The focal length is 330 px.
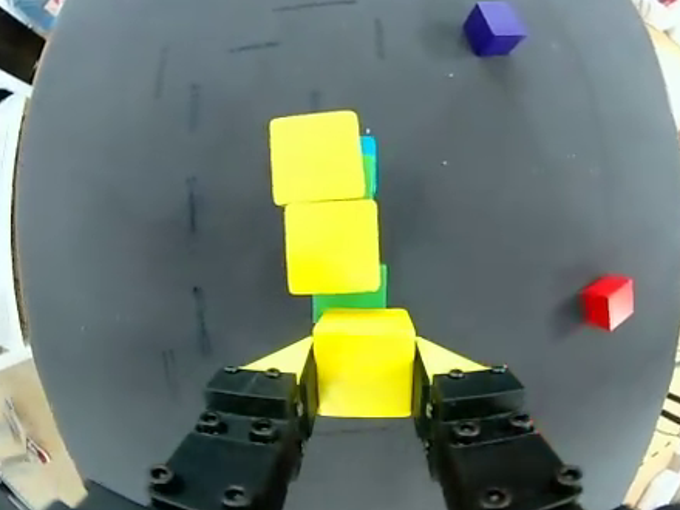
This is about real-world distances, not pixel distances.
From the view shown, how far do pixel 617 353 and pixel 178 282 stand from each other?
1.170 feet

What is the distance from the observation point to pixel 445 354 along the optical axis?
0.300ft

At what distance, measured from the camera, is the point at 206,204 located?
7.63 inches

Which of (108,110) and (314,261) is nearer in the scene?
(314,261)

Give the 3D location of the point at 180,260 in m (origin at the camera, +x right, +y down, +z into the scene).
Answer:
(-0.105, 0.006, 0.196)

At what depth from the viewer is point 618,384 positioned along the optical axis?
0.668 feet

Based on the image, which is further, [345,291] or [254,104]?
[254,104]

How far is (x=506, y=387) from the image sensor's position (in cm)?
6.9

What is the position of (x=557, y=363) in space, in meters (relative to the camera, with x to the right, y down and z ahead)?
(0.164, 0.090, 0.201)

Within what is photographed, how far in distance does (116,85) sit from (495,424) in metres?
0.30

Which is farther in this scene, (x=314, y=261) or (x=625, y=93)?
(x=625, y=93)

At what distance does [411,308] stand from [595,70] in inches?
10.36

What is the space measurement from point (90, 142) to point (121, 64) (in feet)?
0.23

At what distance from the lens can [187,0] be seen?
183 millimetres

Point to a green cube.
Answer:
[351,300]

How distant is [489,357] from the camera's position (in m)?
0.20

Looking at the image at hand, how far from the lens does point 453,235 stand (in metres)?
0.20

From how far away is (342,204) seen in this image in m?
0.11
